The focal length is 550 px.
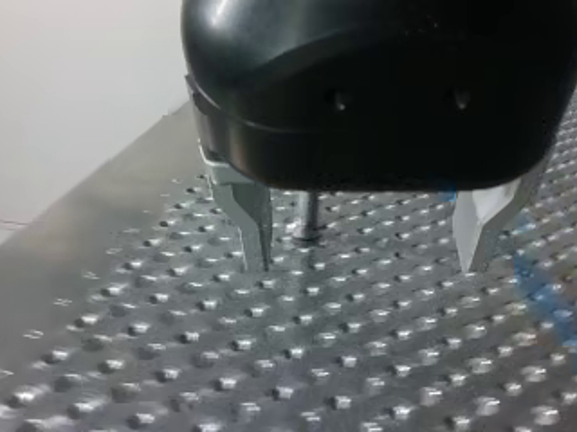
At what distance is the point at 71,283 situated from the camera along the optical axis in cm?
23.6

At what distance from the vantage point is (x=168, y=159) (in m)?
0.356

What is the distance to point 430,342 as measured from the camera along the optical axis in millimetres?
212

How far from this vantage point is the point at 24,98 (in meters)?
1.339

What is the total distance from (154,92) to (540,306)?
1.157 meters

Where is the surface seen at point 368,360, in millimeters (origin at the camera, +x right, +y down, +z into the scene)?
(30, 54, 202)

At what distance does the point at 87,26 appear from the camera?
1225mm

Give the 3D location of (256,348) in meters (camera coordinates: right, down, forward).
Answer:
(-0.012, 0.050, 0.205)

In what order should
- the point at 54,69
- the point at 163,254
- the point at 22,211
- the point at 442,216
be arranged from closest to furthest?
the point at 163,254, the point at 442,216, the point at 54,69, the point at 22,211

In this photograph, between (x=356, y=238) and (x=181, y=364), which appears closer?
(x=181, y=364)

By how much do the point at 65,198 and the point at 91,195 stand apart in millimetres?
13

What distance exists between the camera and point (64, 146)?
4.537 feet

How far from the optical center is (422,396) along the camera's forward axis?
0.189 m

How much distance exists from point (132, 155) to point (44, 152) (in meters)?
1.164

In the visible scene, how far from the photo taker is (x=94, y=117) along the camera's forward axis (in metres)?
1.328

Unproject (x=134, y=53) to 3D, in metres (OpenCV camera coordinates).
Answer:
(-0.334, -0.354, 1.234)

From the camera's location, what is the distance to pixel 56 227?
0.275 metres

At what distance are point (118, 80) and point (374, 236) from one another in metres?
1.121

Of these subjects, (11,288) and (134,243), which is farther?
(134,243)

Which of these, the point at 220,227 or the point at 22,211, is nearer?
the point at 220,227

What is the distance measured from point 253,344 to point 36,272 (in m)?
0.102

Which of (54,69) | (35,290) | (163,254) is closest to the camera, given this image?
(35,290)

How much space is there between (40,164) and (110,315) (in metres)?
1.331
